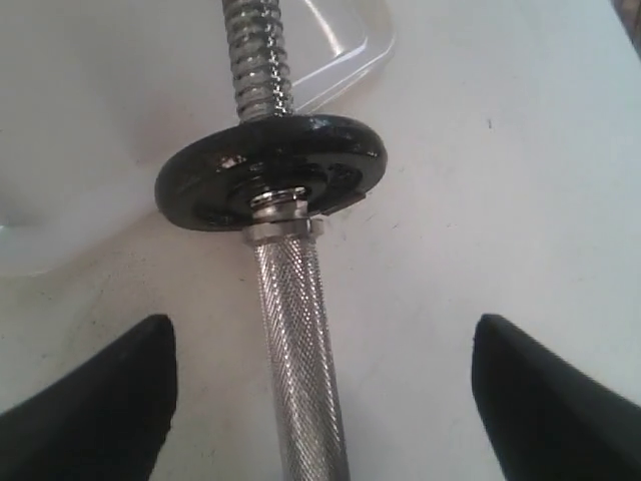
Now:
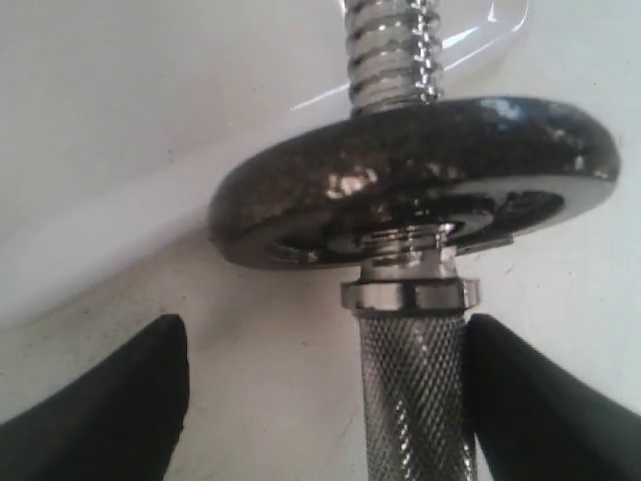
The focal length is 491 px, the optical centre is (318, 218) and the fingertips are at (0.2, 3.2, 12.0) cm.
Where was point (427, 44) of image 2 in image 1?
[280, 83]
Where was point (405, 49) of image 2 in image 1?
[266, 86]
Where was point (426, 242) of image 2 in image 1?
[287, 198]
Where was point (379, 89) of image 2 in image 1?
[253, 110]
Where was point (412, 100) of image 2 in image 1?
[273, 116]
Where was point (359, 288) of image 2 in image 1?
[248, 228]
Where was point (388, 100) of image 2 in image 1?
[259, 117]
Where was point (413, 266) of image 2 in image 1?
[282, 213]
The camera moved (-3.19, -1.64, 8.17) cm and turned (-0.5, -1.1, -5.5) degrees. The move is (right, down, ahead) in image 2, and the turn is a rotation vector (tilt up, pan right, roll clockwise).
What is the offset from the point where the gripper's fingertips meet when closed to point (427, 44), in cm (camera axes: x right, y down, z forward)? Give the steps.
Same point in image 1: (280, 83)
Lens distortion: small
Without the rotation = (280, 83) rotated by (0.5, 1.1, 5.5) degrees = (303, 76)
Disparity in x = 303 - 427 = -124 px
Pixels from centre = 303 - 318 = -15 px
Depth = (focal length × move right - pixels from centre × move ahead) / disparity = (491 × (-3.19) - (-15) × 8.17) / (-124) = (-1566.29 - (-122.55)) / (-124) = -1443.74 / (-124) = 11.6 cm
Right of the camera = (x - centre x) × depth / focal length = (427 - 318) × 11.6 / 491 = 2.6 cm
Down from the camera = (y - centre y) × depth / focal length = (44 - 218) × 11.6 / 491 = -4.1 cm
From the fingertips = (right, down, depth) - fingertips = (2.6, -4.1, 11.6) - (0.2, 3.2, 12.0) = (2.4, -7.3, -0.4) cm
Between the fingers? no
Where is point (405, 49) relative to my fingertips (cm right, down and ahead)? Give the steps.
Same point in image 1: (266, 86)
Lens distortion: small
Without the rotation = (266, 86) rotated by (0.5, 1.1, 5.5) degrees = (288, 78)
Disparity in x = 288 - 405 = -117 px
Pixels from centre = 288 - 318 = -30 px
Depth = (focal length × move right - pixels from centre × move ahead) / disparity = (491 × (-3.19) - (-30) × 8.17) / (-117) = (-1566.29 - (-245.1)) / (-117) = -1321.19 / (-117) = 11.3 cm
Right of the camera = (x - centre x) × depth / focal length = (405 - 318) × 11.3 / 491 = 2.0 cm
Down from the camera = (y - centre y) × depth / focal length = (49 - 218) × 11.3 / 491 = -3.9 cm
From the fingertips = (right, down, depth) - fingertips = (2.0, -3.9, 11.3) - (0.2, 3.2, 12.0) = (1.8, -7.1, -0.7) cm
Between the fingers? no
